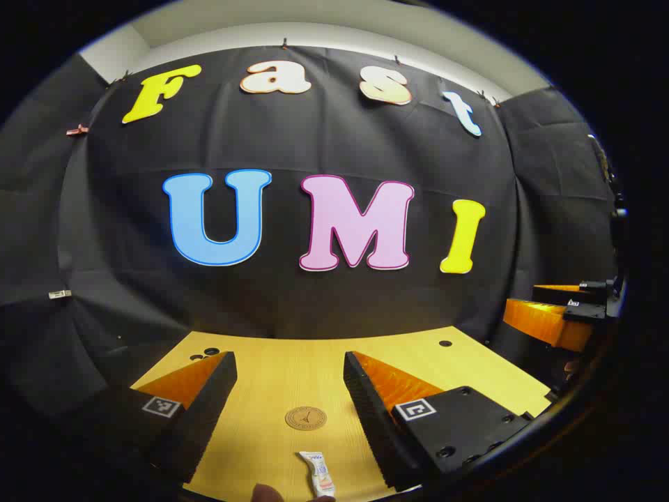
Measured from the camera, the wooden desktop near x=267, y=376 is 0.49 metres away.
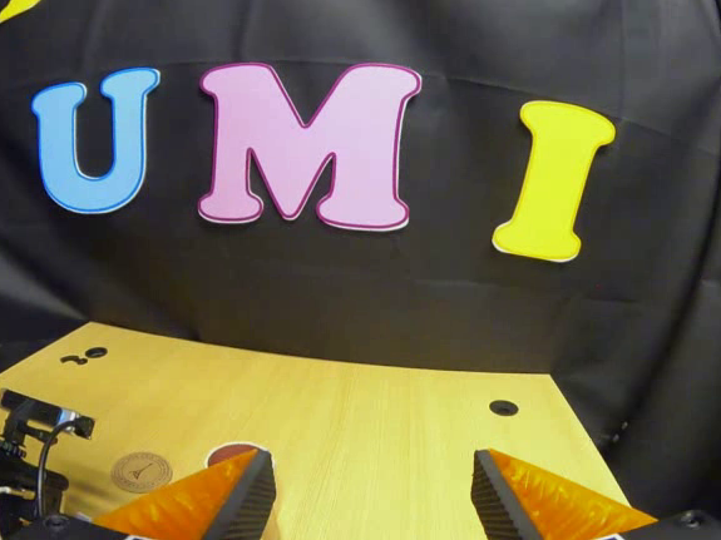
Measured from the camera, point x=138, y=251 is 0.73 metres away.
